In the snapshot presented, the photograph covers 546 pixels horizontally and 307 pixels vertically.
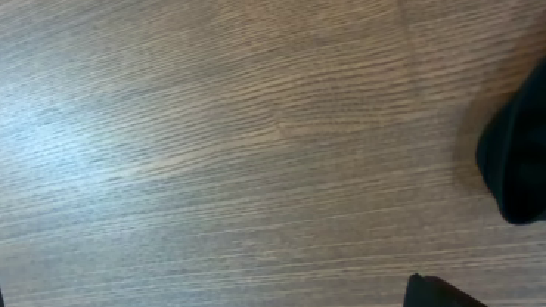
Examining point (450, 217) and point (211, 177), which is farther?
point (211, 177)

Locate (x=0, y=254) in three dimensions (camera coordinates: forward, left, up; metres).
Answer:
(0.313, 0.187, -0.070)

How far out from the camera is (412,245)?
26.0cm

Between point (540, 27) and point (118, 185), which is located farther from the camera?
point (118, 185)

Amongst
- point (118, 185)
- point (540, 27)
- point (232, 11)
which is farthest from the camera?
point (118, 185)

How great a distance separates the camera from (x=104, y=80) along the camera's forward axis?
0.287m

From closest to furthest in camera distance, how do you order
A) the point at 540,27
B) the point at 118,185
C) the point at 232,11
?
1. the point at 540,27
2. the point at 232,11
3. the point at 118,185

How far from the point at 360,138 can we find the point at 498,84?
7.0 centimetres

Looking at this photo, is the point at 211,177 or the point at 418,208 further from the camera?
the point at 211,177

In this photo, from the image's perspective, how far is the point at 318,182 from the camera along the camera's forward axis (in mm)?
267

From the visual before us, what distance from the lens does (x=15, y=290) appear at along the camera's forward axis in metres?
0.312

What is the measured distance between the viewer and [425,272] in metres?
0.260

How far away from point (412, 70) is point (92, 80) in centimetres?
18.8

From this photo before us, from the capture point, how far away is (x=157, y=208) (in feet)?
0.941

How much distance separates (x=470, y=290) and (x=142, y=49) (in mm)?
221

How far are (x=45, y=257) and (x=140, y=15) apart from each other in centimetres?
17.1

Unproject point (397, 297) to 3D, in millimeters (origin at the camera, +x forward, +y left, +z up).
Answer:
(264, -64, -74)

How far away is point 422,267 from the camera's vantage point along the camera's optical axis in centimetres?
26.0

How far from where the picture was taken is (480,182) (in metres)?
0.252

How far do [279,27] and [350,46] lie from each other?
4.0 cm

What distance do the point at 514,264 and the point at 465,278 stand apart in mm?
23

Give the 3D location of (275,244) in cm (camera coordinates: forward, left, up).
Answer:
(27.4, 0.0, -5.0)

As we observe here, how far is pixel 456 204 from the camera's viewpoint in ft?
0.835
